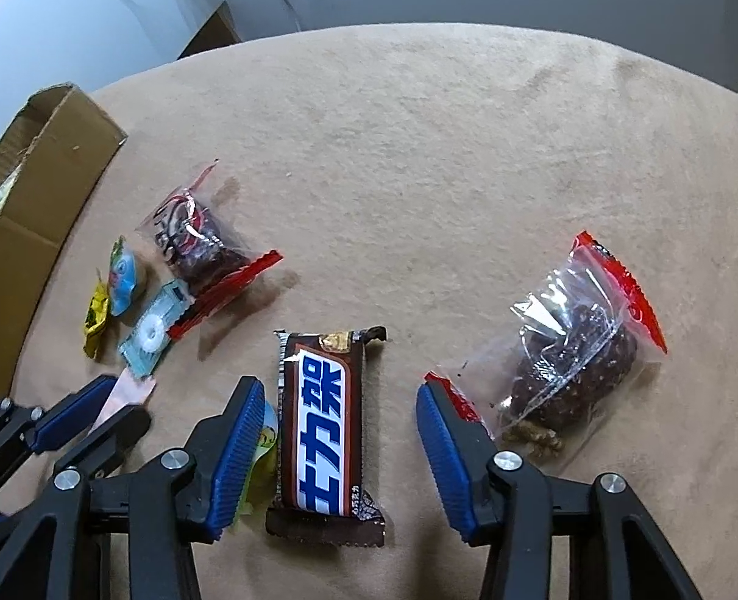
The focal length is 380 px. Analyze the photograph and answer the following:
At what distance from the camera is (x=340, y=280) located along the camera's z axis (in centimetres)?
14.6

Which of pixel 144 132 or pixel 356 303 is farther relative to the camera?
pixel 144 132

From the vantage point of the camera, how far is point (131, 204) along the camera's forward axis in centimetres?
19.1

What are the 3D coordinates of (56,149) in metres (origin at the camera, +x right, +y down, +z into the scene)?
(-0.202, -0.099, 0.168)

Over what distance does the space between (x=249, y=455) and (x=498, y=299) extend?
98 millimetres

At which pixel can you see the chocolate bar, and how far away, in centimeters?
[325, 432], 11.1 centimeters

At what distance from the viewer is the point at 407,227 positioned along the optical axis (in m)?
0.146

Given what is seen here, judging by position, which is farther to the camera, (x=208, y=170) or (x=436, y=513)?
(x=208, y=170)

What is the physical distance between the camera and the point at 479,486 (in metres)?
0.071

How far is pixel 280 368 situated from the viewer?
0.395 feet

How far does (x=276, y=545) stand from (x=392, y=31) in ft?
0.883

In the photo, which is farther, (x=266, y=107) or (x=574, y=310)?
(x=266, y=107)

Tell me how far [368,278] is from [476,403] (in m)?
0.062

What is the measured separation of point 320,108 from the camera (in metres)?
0.176

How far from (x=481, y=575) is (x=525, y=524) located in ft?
0.225

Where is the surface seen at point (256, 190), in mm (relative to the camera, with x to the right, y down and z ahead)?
(-53, -53, 169)

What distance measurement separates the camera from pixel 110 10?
0.320m

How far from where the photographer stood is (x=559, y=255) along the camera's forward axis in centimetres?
12.9
